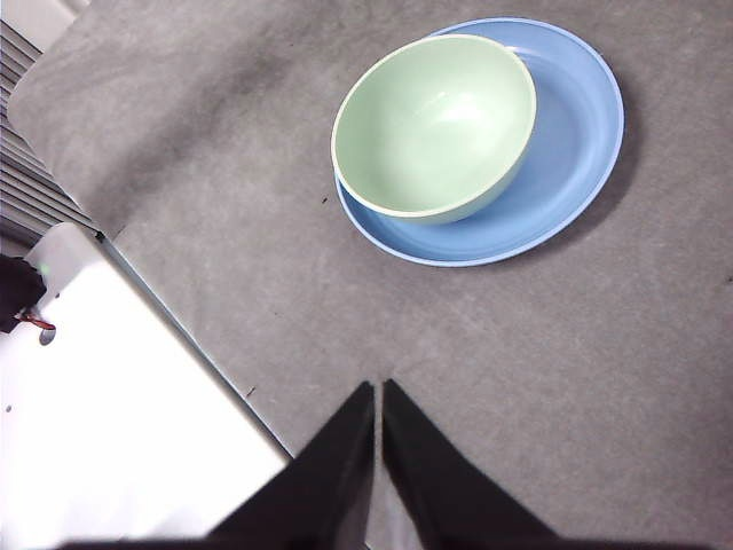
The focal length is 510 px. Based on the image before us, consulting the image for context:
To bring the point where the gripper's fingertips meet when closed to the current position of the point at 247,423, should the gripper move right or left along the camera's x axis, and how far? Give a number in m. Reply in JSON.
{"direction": "left", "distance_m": 0.091}

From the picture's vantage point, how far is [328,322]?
375 mm

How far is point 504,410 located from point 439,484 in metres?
0.249

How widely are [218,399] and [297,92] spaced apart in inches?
10.86

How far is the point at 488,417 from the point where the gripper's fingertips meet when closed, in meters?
0.209

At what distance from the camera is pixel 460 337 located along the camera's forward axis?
1.106 ft

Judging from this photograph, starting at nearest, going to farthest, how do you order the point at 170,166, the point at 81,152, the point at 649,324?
1. the point at 649,324
2. the point at 170,166
3. the point at 81,152

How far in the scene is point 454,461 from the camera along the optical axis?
0.277ft

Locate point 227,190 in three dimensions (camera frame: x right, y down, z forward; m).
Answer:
(-0.131, -0.073, 0.456)

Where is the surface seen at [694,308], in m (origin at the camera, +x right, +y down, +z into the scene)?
(0.180, 0.020, 0.293)

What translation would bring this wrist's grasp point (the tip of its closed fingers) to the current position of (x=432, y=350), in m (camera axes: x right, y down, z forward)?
(0.036, 0.021, 0.218)

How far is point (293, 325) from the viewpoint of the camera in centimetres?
38.4

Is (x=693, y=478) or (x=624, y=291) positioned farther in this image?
(x=624, y=291)

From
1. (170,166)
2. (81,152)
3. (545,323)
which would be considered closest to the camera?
(545,323)

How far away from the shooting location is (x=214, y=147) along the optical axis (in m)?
0.482

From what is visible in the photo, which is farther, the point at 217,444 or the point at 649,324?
the point at 217,444

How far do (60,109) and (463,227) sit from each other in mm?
507

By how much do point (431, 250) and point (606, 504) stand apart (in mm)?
182

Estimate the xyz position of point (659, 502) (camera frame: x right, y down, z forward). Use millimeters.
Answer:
(147, 119, 269)

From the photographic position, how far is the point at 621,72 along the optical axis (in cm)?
36.5

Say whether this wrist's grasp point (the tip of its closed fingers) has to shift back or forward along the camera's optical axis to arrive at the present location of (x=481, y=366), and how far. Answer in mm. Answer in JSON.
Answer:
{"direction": "forward", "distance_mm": 202}

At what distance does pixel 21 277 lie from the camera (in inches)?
18.48

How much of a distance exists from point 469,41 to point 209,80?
0.949 ft

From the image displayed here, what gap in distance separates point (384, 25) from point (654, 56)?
22.3 cm

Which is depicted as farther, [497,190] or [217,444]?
[217,444]

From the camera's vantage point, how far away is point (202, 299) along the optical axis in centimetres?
42.2

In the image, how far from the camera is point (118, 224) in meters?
0.489
